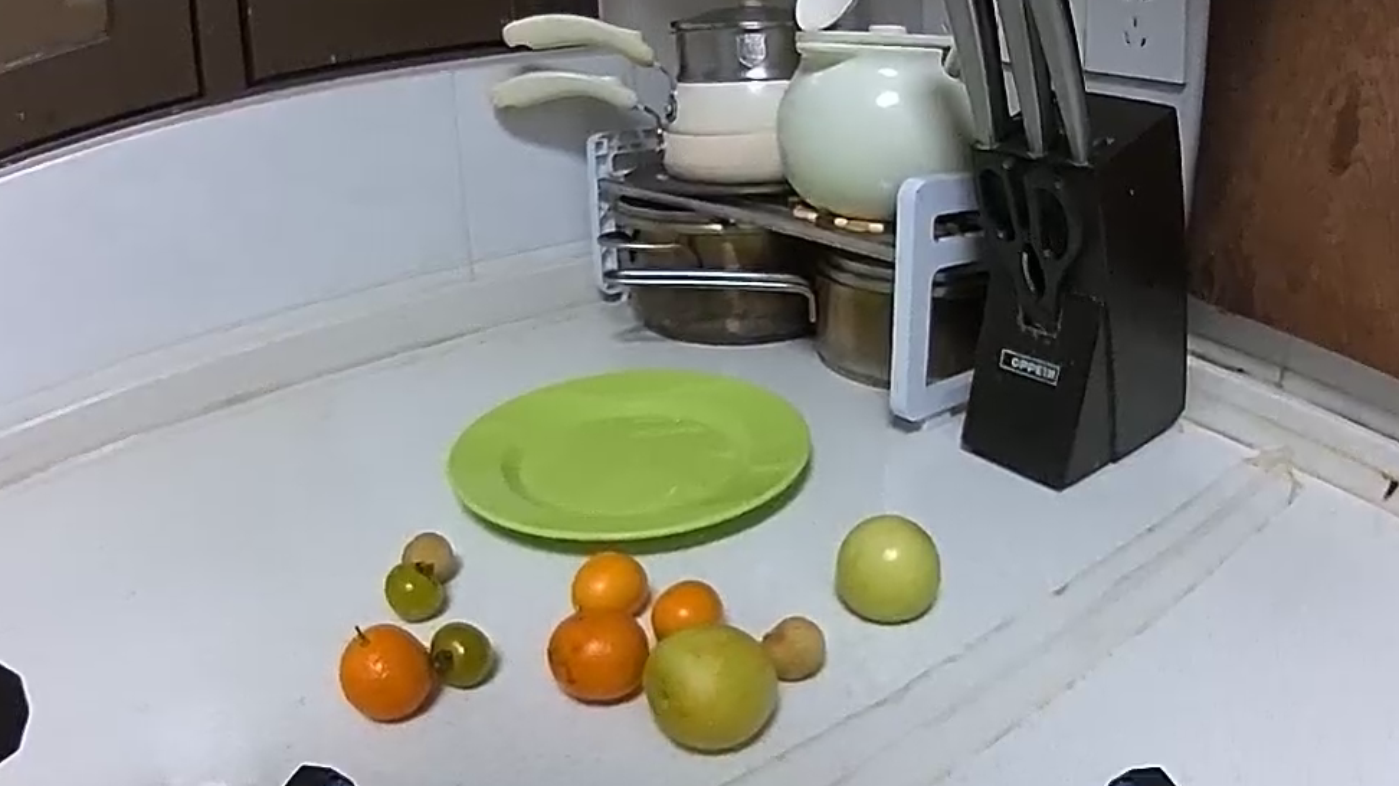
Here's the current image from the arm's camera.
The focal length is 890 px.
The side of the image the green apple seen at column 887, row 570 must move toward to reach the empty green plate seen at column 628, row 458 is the left.
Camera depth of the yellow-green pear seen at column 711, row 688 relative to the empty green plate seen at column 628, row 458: closer.
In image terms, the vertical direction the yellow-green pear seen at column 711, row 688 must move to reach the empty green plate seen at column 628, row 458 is up.
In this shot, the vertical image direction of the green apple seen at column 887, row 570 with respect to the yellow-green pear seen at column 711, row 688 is up.
